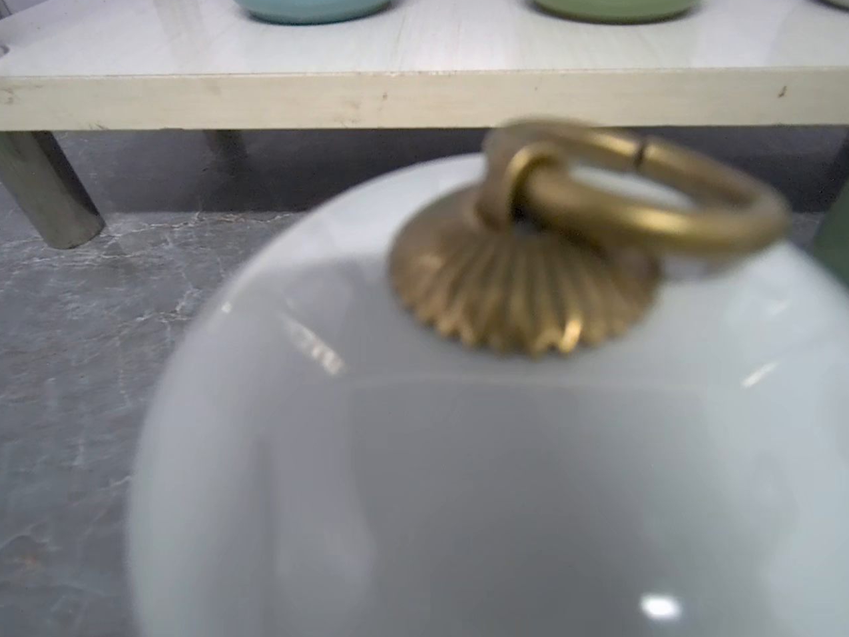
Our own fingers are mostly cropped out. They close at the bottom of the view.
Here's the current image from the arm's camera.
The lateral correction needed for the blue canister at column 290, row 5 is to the left.
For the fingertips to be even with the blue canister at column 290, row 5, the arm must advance 14 cm.
